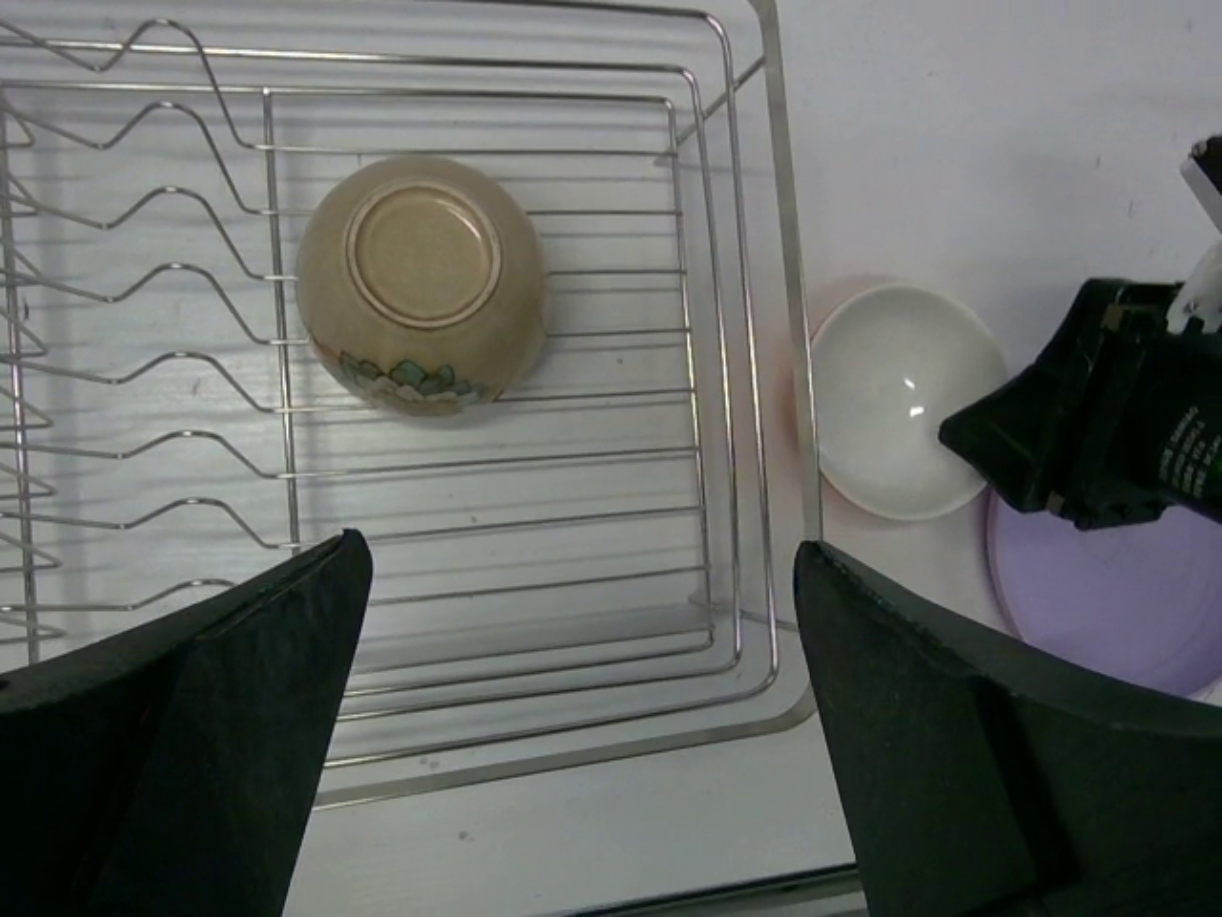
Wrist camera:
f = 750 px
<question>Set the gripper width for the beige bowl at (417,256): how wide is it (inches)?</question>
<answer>About 3.8 in</answer>
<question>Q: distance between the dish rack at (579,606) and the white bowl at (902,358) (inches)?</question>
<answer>About 9.0 in</answer>
